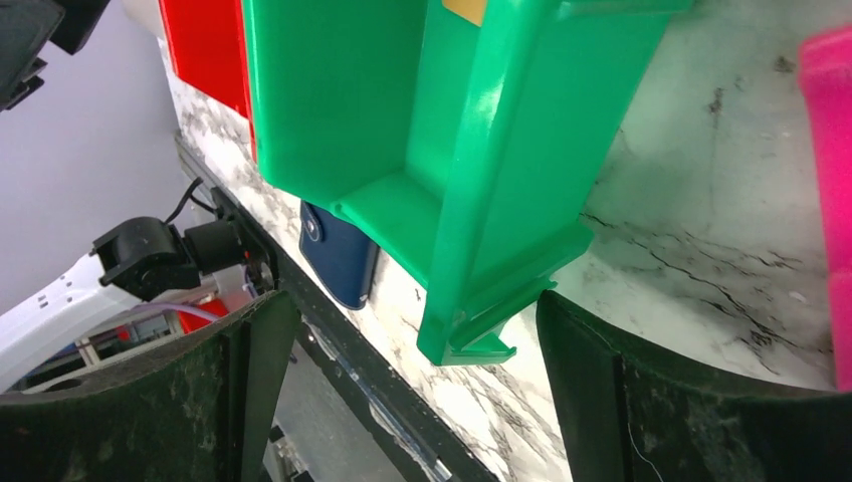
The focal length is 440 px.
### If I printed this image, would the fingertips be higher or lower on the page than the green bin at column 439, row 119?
lower

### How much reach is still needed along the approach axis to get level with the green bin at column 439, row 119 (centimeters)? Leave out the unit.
9.8

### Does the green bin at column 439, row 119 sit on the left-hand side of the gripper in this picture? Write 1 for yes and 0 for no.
0

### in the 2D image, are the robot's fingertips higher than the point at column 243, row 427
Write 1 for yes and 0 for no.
1

